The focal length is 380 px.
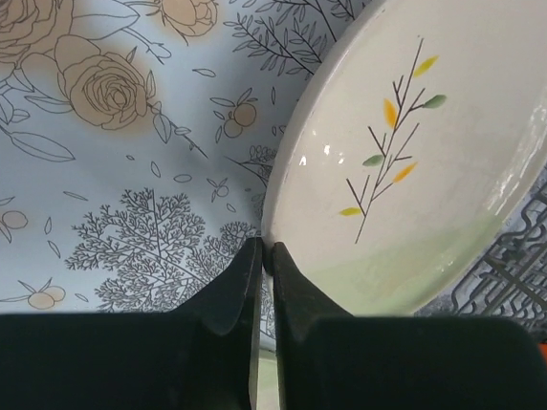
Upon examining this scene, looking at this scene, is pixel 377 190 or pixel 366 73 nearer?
pixel 366 73

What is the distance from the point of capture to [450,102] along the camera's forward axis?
0.20 metres

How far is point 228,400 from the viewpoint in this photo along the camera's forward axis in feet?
0.21

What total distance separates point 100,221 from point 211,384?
0.390ft

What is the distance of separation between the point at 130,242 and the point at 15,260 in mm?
44

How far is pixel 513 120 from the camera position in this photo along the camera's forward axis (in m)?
0.23

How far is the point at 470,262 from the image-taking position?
288 mm

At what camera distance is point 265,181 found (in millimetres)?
177

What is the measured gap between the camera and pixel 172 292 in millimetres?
192

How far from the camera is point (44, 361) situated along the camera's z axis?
0.03 m

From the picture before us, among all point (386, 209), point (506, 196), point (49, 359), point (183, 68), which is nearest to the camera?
point (49, 359)

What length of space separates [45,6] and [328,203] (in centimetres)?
14.2

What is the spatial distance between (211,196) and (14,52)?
8.8cm

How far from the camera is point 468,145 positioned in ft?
0.73

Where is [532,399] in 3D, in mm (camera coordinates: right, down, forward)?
(20, 15, 29)

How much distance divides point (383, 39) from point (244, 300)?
0.409 feet

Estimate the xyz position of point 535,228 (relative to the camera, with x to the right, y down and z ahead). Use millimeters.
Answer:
(215, 20, 308)

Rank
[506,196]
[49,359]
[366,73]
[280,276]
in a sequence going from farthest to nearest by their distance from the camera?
[506,196], [366,73], [280,276], [49,359]

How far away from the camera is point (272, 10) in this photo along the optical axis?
136mm

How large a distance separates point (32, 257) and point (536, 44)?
264 millimetres

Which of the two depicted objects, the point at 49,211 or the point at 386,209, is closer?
the point at 49,211

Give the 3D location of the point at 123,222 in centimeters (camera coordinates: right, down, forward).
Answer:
(-6.4, 0.7, 15.8)

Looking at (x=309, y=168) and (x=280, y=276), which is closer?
(x=280, y=276)
